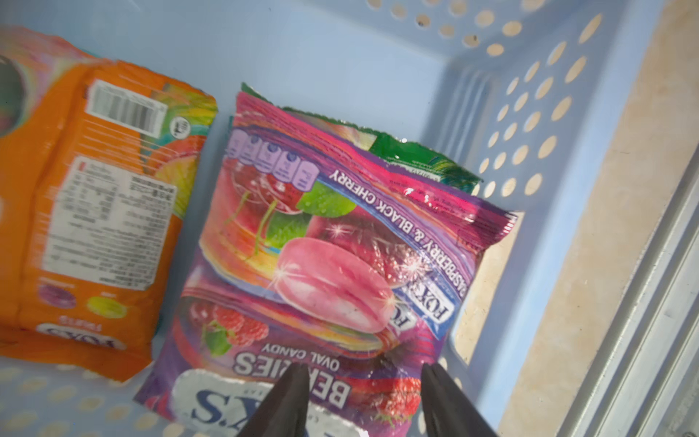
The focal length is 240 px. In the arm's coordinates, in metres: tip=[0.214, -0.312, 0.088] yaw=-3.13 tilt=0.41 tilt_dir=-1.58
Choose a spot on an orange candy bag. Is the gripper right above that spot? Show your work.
Orange candy bag: pixel (105, 126)
Where the gripper would land: (357, 355)
Offset right in the image ≈ -0.134 m
Offset up in the image ≈ 0.101 m
Image right, in the arm's axes = (cos(yaw), sin(yaw)) = (cos(-3.13), sin(-3.13)) = (-1.000, -0.012)
Image up, in the arm's axes = (-sin(yaw), cos(yaw)) = (0.012, -1.000)
Move = offset right · image right + offset up · image up = -0.134 · (-1.000, -0.012) + 0.101 · (0.012, -1.000) = (0.135, -0.099) m
Goal = tip + move = (0.214, -0.312) + (0.135, -0.099) = (0.349, -0.411) m
Distance to move = √(0.135² + (-0.099)²) = 0.167 m
Lined up (within 0.02 m)? 0.167 ≥ 0.02, so no
